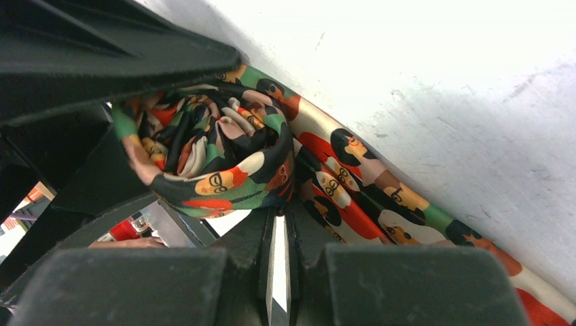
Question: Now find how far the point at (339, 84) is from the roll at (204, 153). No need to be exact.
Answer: 5 cm

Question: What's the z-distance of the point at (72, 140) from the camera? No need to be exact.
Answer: 15 cm

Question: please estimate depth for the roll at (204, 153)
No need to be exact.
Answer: 11 cm

